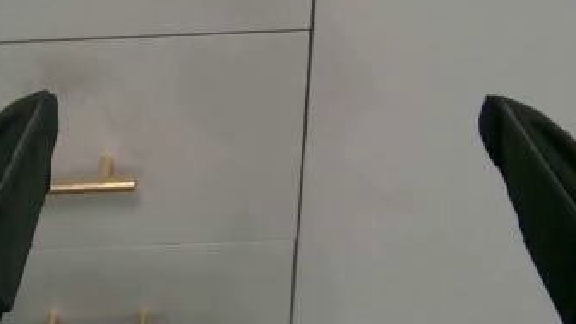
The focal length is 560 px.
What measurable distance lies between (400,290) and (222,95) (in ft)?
1.056

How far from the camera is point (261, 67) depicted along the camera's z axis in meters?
0.405

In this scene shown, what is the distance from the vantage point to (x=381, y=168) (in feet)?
1.613

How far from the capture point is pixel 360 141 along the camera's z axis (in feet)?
1.538

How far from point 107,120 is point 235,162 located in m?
0.112

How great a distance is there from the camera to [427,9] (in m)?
0.396

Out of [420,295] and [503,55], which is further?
[420,295]

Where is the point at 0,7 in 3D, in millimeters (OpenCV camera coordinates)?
(-184, -99, 335)

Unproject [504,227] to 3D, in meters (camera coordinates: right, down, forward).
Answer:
(0.207, 0.062, 0.565)

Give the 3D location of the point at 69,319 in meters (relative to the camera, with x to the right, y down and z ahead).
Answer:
(-0.236, 0.170, 0.591)

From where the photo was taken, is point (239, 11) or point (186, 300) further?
point (186, 300)

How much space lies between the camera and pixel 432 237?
0.562 m

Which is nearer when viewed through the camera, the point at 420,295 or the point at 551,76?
the point at 551,76

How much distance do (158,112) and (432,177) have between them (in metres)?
0.248

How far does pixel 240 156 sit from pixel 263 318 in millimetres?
240

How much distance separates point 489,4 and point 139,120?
0.269 meters

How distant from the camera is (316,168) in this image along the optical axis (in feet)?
1.587

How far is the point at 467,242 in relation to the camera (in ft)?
1.887

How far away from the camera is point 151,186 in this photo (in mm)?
468

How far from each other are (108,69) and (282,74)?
0.412ft

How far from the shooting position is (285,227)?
20.96 inches
